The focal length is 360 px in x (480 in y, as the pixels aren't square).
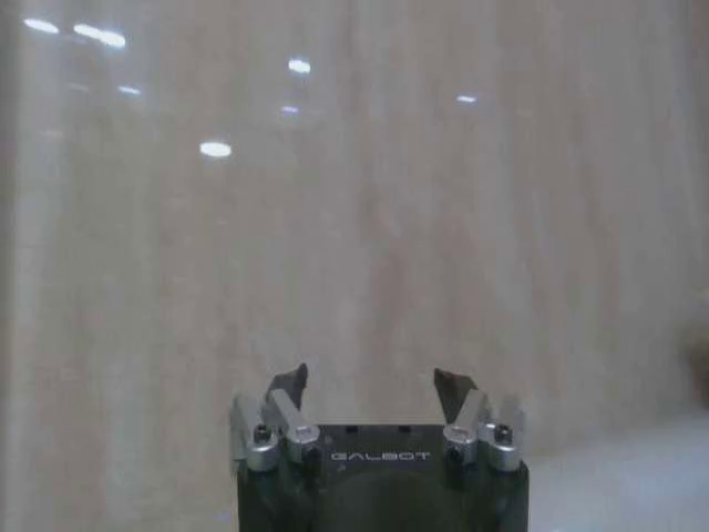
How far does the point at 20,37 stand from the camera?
27.2 cm
